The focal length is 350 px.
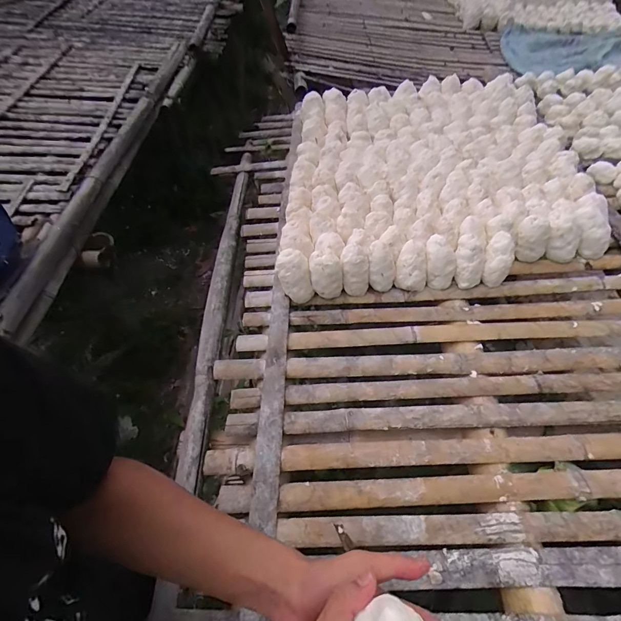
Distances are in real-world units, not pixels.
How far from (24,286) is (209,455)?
67.7 centimetres

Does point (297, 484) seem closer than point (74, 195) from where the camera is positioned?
Yes

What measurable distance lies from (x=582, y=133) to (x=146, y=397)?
1849 millimetres

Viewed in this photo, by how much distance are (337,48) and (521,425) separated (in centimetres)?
190.9

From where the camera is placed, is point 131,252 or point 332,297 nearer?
point 332,297

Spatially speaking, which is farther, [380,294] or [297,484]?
[380,294]

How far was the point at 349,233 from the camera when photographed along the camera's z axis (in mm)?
882

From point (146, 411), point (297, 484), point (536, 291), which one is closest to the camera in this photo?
point (297, 484)

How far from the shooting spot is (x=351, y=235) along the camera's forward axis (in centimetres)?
85.7

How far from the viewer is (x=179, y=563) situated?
1.076 feet

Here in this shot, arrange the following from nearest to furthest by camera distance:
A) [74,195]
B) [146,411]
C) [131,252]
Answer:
[74,195] → [146,411] → [131,252]

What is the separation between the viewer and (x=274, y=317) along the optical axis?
81.7cm

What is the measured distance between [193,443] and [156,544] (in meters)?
0.332

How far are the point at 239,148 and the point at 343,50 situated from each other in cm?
96.1

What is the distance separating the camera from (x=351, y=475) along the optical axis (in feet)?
2.019

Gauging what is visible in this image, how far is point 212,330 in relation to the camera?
80.3cm

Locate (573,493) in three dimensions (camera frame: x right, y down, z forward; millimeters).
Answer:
(435, 303, 581)

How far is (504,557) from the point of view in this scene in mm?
534

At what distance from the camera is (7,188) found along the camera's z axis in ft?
3.431

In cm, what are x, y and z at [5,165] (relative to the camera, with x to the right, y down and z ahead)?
(-95.0, -45.3, 109.5)

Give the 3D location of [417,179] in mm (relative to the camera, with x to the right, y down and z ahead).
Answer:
(302, -371, 992)

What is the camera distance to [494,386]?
698 mm

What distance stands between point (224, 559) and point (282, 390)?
383mm
